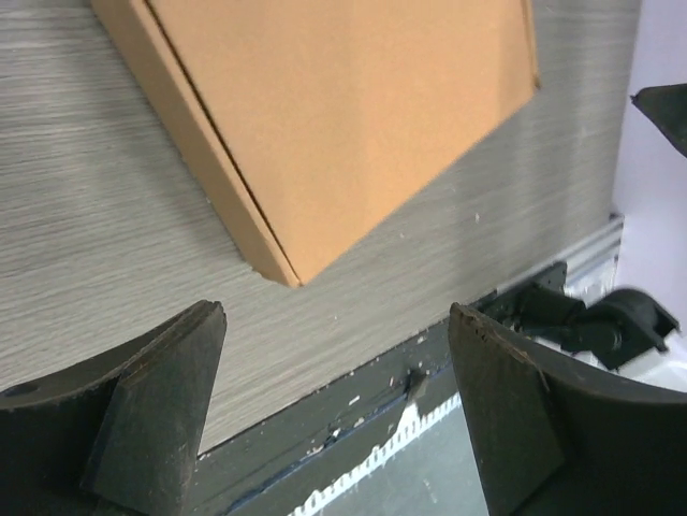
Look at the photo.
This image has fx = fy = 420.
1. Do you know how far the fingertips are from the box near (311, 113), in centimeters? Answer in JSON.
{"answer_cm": 11.5}
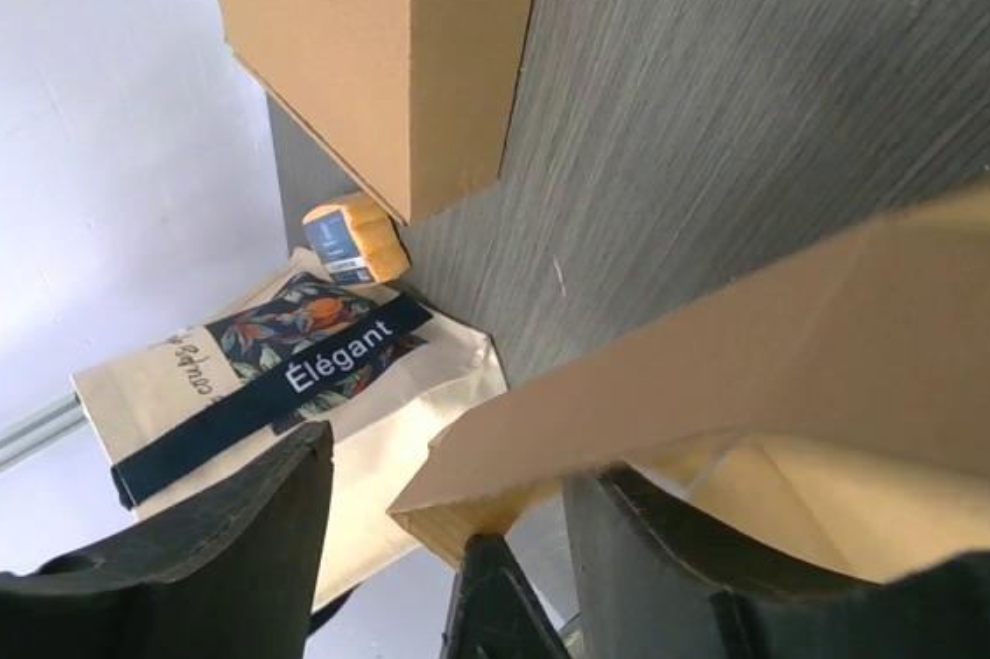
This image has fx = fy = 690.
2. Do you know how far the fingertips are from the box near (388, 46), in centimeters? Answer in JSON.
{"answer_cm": 19.6}
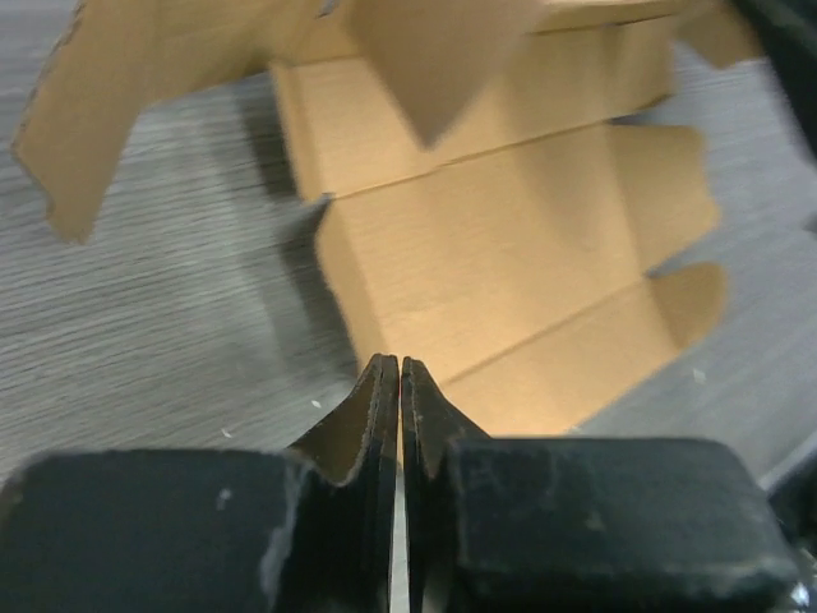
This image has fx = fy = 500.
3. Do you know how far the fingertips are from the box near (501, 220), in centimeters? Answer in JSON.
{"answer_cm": 12.2}
